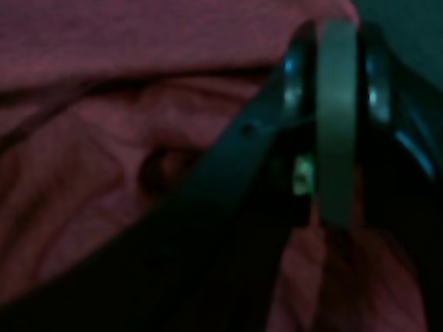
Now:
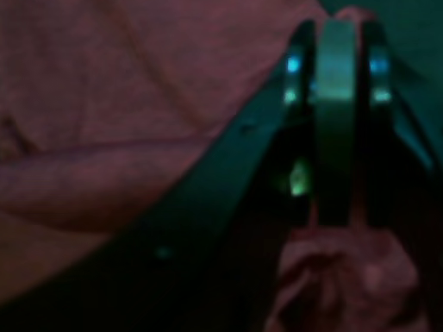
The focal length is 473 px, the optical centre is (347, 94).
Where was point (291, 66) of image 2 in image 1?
on the gripper
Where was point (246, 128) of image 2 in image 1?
on the gripper
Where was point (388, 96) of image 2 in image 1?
on the gripper
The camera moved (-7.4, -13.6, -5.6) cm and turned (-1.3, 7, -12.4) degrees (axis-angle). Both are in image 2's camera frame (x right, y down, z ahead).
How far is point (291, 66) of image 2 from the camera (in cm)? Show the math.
Same point in image 1: it moves with the camera, so can't triangulate
Depth ≈ 9.7 cm
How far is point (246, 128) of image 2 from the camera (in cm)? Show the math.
Same point in image 1: it moves with the camera, so can't triangulate
Depth ≈ 8.3 cm
